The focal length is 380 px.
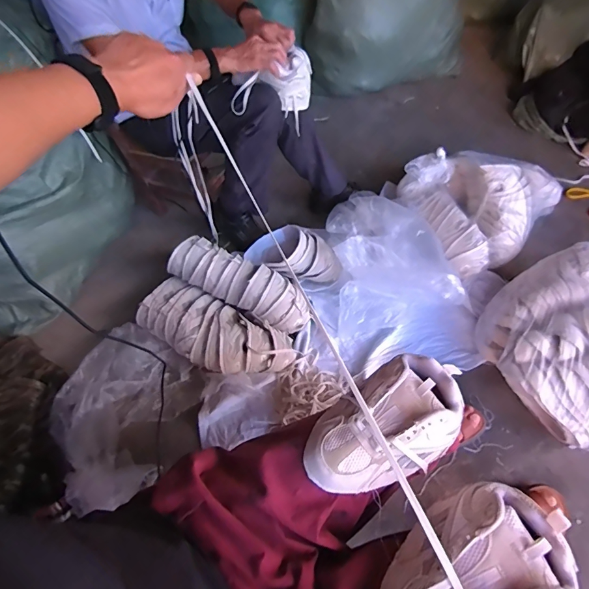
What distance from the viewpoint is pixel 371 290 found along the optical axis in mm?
1036

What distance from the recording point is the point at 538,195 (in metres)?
1.193

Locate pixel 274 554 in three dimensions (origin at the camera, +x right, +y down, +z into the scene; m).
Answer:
(-0.023, 0.302, 0.438)

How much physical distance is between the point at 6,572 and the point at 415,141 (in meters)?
1.685

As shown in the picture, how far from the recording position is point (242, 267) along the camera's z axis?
3.477ft

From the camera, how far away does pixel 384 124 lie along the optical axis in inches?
63.32

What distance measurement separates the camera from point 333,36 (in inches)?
59.20

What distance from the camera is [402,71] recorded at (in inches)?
64.97

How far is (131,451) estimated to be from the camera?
0.945 meters

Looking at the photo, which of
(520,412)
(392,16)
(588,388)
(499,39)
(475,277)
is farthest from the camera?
(499,39)

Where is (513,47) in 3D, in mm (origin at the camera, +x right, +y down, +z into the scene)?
(975, -1097, 1678)

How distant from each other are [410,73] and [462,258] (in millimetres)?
1083

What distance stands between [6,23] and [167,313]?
2.515 feet

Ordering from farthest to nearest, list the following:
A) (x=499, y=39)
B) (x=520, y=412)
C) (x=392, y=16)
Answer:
(x=499, y=39) > (x=392, y=16) > (x=520, y=412)

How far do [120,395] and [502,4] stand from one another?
2313 millimetres

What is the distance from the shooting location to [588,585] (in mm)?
742

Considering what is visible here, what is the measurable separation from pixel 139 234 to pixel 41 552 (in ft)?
3.953

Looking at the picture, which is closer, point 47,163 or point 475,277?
point 47,163

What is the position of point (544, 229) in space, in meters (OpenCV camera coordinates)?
(0.830, -0.215, 1.253)

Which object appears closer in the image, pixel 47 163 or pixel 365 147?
pixel 47 163

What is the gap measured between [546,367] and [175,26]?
123.2 centimetres

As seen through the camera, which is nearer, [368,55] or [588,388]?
[588,388]

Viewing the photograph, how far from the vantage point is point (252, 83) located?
2.955 feet
